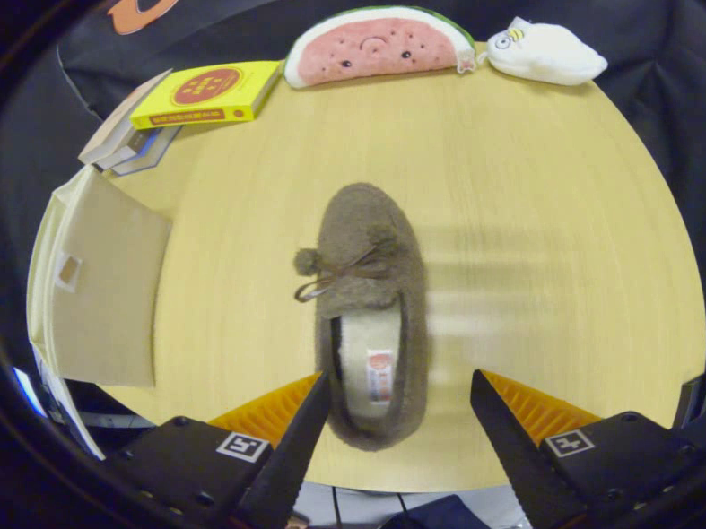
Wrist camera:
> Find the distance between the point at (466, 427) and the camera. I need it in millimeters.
The depth is 190 millimeters.
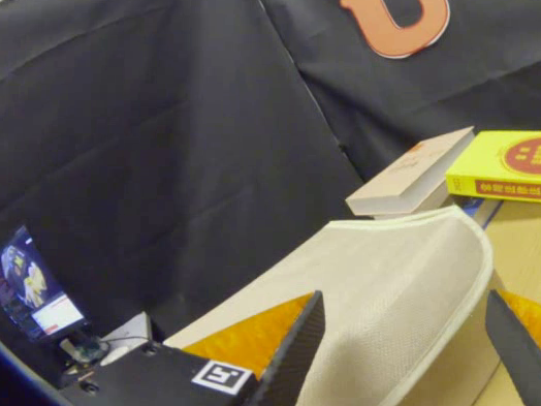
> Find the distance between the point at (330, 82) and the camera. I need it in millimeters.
The depth is 992 millimeters.
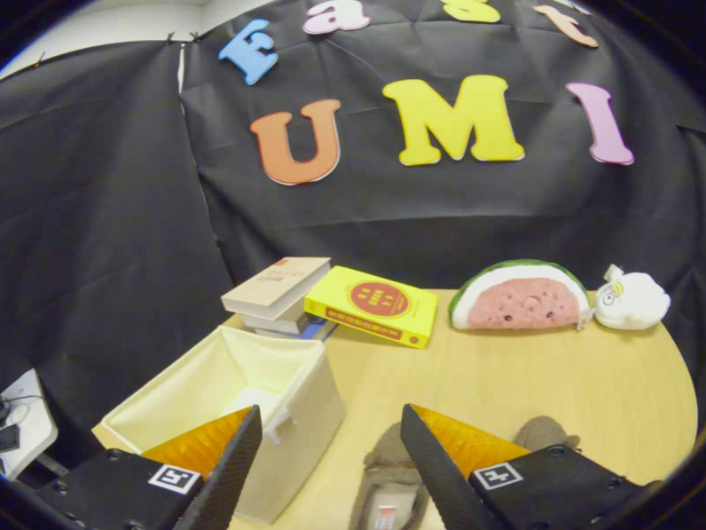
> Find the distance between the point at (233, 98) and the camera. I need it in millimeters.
The depth is 870 millimeters.
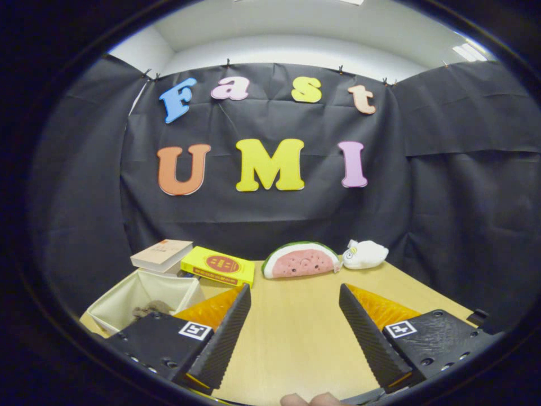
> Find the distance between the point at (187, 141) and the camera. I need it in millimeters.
The depth is 930 millimeters.
